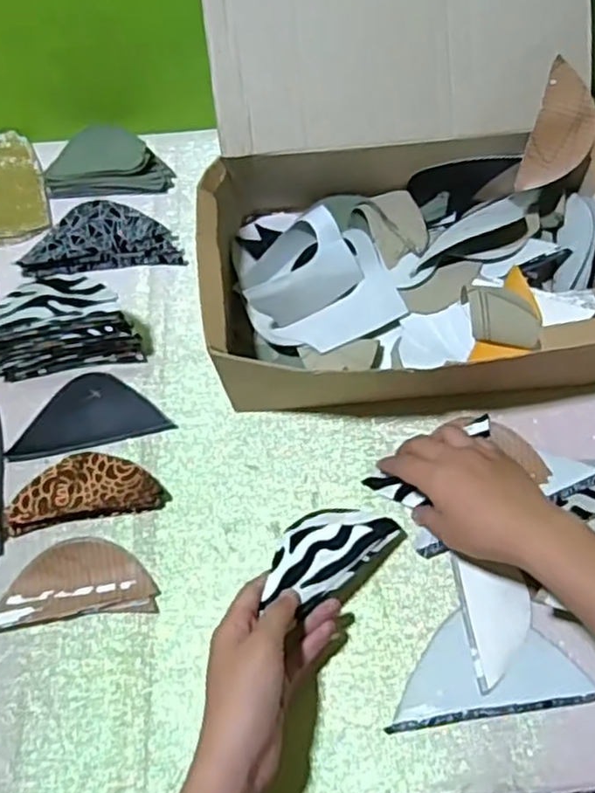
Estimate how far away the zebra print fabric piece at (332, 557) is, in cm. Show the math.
Edge pixels: (260, 612), (372, 516)
Actual span ≈ 10.6 cm
Span in the image = √((372 - 260)² + (612 - 516)²) = 148 px
Focal length ≈ 690 px
Distance from the camera = focal length · actual span / span in the image = 690 · 10.6 / 148 = 49.4 cm
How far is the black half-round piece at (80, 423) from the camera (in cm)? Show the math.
Edge pixels: (7, 459), (172, 421)
Actual span ≈ 14.3 cm
Span in the image = √((172 - 7)² + (459 - 421)²) = 169 px
Distance from the camera = focal length · actual span / span in the image = 690 · 14.3 / 169 = 58.4 cm
